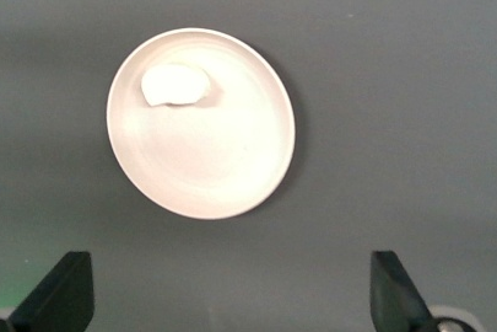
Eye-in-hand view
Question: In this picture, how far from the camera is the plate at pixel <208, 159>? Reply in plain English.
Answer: I'd estimate 0.501 metres.

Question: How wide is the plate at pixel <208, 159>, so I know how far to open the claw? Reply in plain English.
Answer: Around 0.195 metres across.

